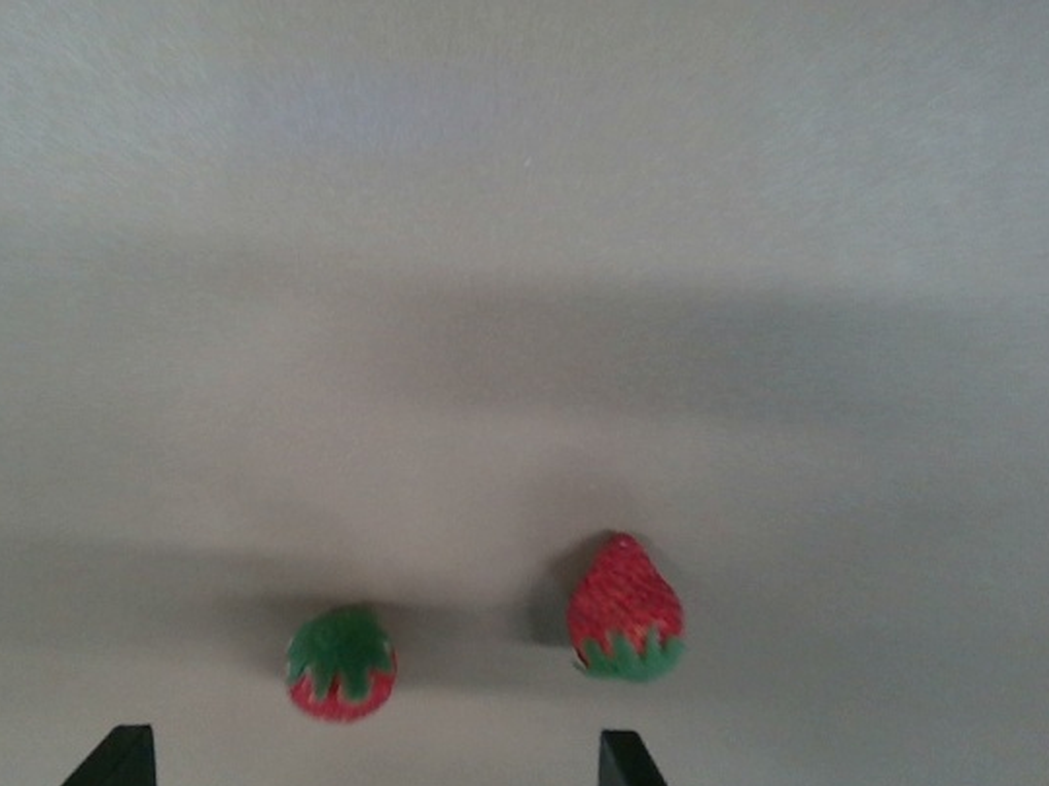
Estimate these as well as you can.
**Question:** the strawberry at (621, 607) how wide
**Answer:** 2.9 cm.

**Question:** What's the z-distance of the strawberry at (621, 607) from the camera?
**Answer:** 19.5 cm.

